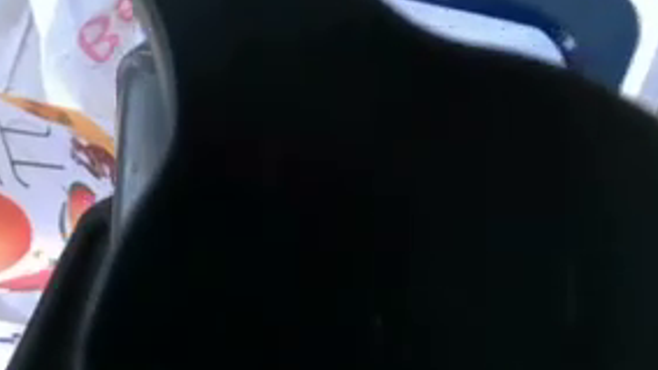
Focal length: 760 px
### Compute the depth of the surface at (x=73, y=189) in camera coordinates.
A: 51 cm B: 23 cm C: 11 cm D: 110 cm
B

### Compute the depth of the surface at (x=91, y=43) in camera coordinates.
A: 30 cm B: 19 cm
A

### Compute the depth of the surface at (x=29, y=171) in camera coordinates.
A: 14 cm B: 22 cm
B

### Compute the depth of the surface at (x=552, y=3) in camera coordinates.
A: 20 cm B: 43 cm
A

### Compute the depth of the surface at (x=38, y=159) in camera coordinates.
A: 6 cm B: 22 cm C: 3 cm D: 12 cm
B

